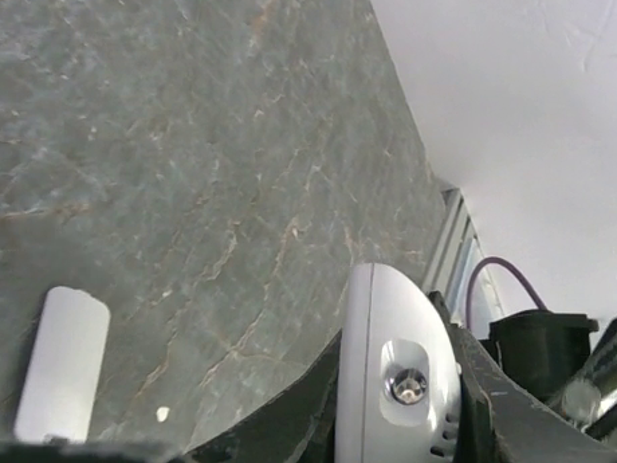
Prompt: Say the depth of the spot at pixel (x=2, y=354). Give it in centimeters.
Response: 21.8 cm

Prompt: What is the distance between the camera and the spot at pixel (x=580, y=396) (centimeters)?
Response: 16.6 cm

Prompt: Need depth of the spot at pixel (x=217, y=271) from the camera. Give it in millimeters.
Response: 321 mm

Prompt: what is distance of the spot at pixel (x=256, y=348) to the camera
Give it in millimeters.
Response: 334 mm

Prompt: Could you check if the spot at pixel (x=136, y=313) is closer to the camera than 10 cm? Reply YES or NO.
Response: NO

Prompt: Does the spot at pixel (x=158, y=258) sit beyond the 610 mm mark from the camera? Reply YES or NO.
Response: NO

